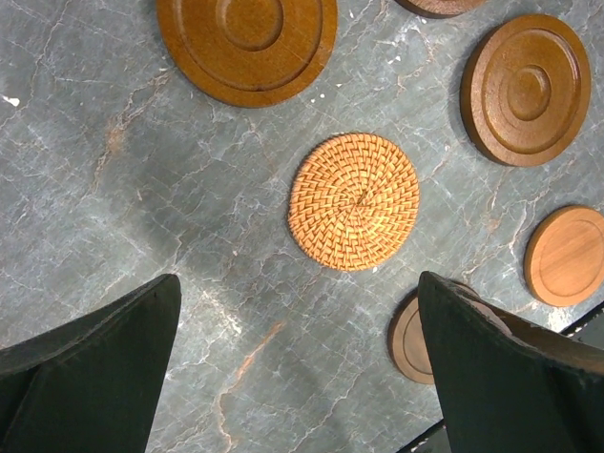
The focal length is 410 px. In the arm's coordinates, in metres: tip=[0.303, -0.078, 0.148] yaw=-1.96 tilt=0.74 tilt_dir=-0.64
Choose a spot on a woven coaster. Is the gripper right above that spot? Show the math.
Woven coaster: at (356, 188)
Spot straight below the gripper: (253, 222)
Offset right in the picture ≈ 0.072 m
Offset up in the picture ≈ 0.022 m
Picture right, in the arm's axes = (cos(yaw), sin(yaw)) = (cos(-1.96), sin(-1.96)) = (-0.379, -0.925)
Picture up, in the arm's axes = (-sin(yaw), cos(yaw)) = (0.925, -0.379)
Move = offset right · picture right + offset up · picture up = 0.072 · (-0.379, -0.925) + 0.022 · (0.925, -0.379) = (-0.007, -0.075) m
New position = tip + move = (0.303, -0.078) + (-0.007, -0.075) = (0.296, -0.153) m
Length of the move = √((-0.007)² + (-0.075)²) = 0.075 m
Lined up (within 0.02 m)? 0.075 ≥ 0.02, so no
